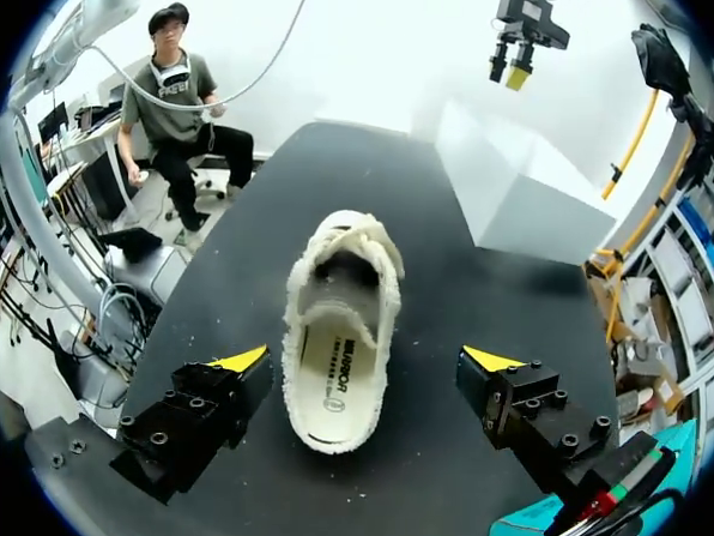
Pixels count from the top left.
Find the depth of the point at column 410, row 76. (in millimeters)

1069 millimeters.

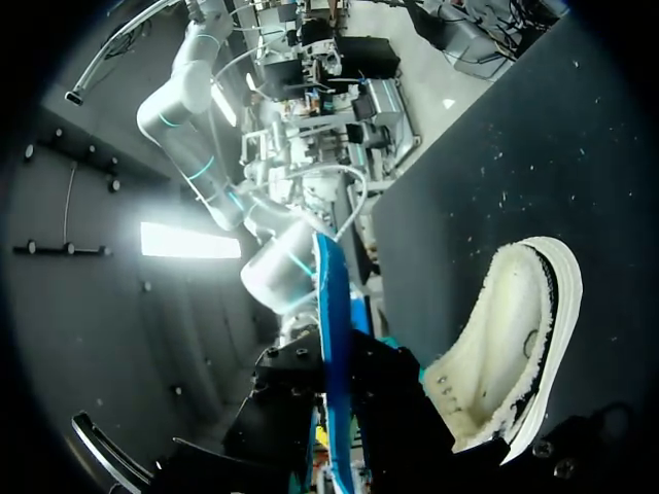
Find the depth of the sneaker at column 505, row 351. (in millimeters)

146 millimeters.

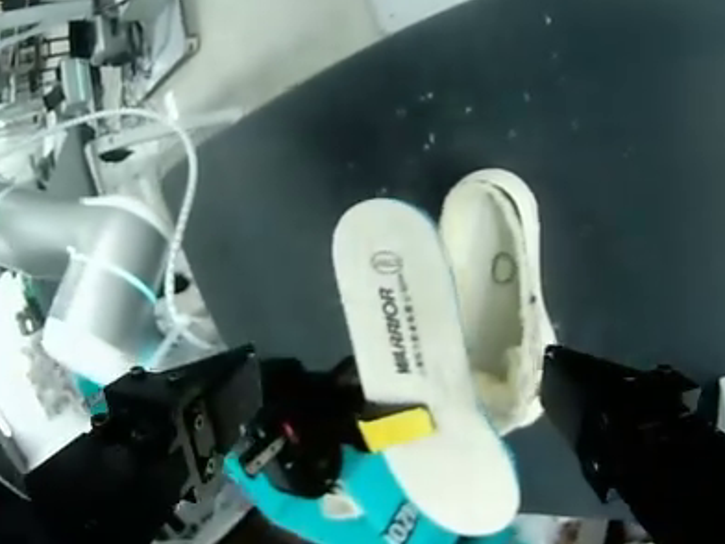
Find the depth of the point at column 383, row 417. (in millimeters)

211 millimeters.

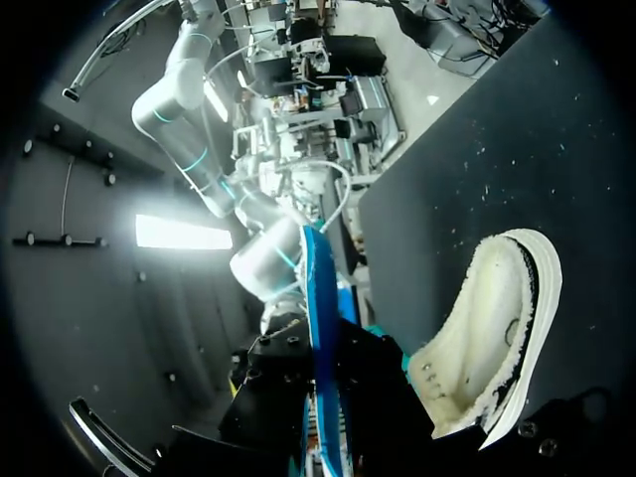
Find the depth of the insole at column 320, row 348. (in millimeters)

79 millimeters.

